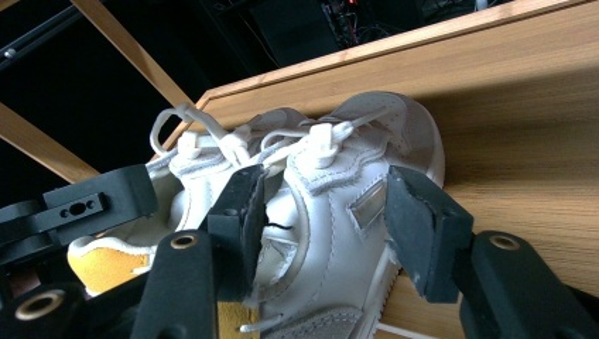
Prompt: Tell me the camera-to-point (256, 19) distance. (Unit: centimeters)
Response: 140.9 cm.

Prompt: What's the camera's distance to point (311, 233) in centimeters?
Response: 9.0 cm.

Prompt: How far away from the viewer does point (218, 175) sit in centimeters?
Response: 13.6 cm.

